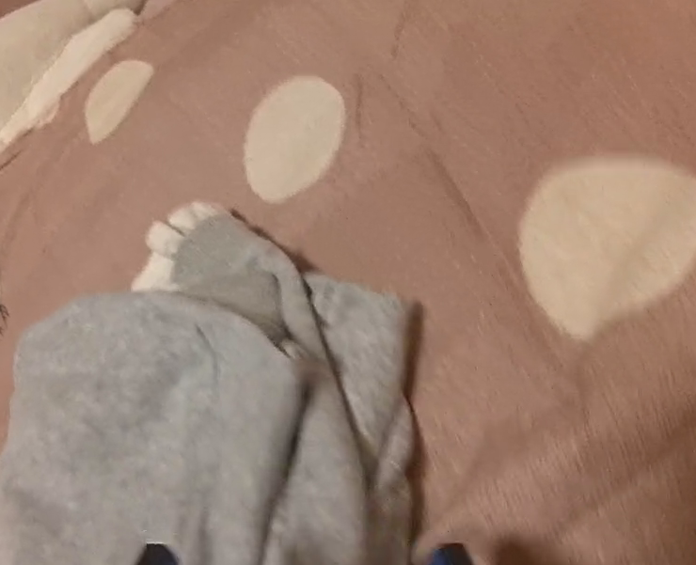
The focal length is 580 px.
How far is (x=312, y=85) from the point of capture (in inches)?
11.39

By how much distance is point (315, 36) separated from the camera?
11.62 inches

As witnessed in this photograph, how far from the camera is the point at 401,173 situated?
0.790 feet

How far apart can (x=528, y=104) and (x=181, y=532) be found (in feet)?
0.660

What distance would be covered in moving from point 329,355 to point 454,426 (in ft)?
0.152

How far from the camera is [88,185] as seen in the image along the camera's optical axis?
376 millimetres

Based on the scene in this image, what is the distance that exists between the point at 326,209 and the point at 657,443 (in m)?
0.175

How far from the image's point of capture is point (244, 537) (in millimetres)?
148

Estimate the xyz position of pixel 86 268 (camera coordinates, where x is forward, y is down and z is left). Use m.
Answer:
(0.371, -0.016, 0.178)

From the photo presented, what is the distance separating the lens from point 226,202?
1.012ft

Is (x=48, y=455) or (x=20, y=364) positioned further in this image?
(x=20, y=364)

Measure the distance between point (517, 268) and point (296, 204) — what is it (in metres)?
0.125

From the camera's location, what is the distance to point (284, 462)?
0.519 ft

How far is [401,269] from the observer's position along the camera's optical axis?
0.700ft

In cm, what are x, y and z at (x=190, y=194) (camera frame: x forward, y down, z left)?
(32.6, -5.3, 8.9)

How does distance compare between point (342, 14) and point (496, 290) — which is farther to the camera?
point (342, 14)

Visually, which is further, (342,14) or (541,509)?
(342,14)

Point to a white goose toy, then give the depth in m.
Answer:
(12,76), 0.544 m
